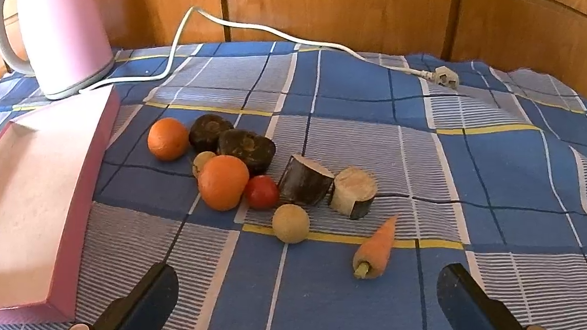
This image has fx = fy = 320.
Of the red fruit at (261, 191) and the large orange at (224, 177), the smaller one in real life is the red fruit.
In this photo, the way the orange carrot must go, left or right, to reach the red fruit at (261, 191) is left.
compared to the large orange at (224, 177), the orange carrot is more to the right in this shot.
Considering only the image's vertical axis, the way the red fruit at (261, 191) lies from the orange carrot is up.
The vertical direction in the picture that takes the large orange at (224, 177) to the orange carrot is down.
